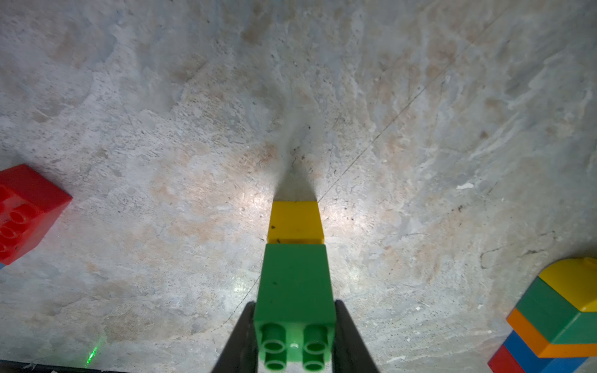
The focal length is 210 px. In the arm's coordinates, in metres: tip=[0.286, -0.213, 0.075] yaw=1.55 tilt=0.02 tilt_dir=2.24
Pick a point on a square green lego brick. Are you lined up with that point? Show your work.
Square green lego brick: pixel (295, 310)
Where the gripper would land: (295, 309)
Offset right in the image ≈ 0.000 m
Offset up in the image ≈ 0.013 m
Image right, in the arm's axes = (cos(yaw), sin(yaw)) = (cos(1.55), sin(1.55)) = (0.021, 1.000)
Image up, in the arm's axes = (-sin(yaw), cos(yaw)) = (-1.000, 0.021)
Move = offset right × image right + offset up × image up = 0.000 × (0.021, 1.000) + 0.013 × (-1.000, 0.021) = (-0.013, 0.000) m
Goal = tip + move = (0.286, -0.213) + (-0.013, 0.000) = (0.273, -0.213) m
Distance to move = √((-0.013)² + 0.000²) = 0.013 m
Lined up (within 0.02 m)? 0.013 < 0.02, so yes
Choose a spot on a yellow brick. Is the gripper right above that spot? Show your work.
Yellow brick: pixel (295, 220)
Where the gripper would land: (295, 309)
Offset right in the image ≈ 0.001 m
Offset up in the image ≈ 0.015 m
Image right, in the arm's axes = (cos(yaw), sin(yaw)) = (cos(1.55), sin(1.55)) = (0.021, 1.000)
Image up, in the arm's axes = (-sin(yaw), cos(yaw)) = (-1.000, 0.021)
Move = offset right × image right + offset up × image up = 0.001 × (0.021, 1.000) + 0.015 × (-1.000, 0.021) = (-0.015, 0.001) m
Goal = tip + move = (0.286, -0.213) + (-0.015, 0.001) = (0.271, -0.212) m
Distance to move = √((-0.015)² + 0.001²) = 0.015 m
Lined up (within 0.02 m)? 0.015 < 0.02, so yes
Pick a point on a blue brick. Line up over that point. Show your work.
Blue brick: pixel (521, 354)
Where the gripper would land: (295, 309)
Offset right in the image ≈ 0.226 m
Offset up in the image ≈ -0.141 m
Image right, in the arm's axes = (cos(yaw), sin(yaw)) = (cos(1.55), sin(1.55)) = (0.021, 1.000)
Image up, in the arm's axes = (-sin(yaw), cos(yaw)) = (-1.000, 0.021)
Move = offset right × image right + offset up × image up = 0.226 × (0.021, 1.000) + (-0.141) × (-1.000, 0.021) = (0.146, 0.223) m
Goal = tip + move = (0.286, -0.213) + (0.146, 0.223) = (0.432, 0.010) m
Distance to move = √(0.146² + 0.223²) = 0.267 m
Lined up already (within 0.02 m)? 0.267 ≥ 0.02, so no
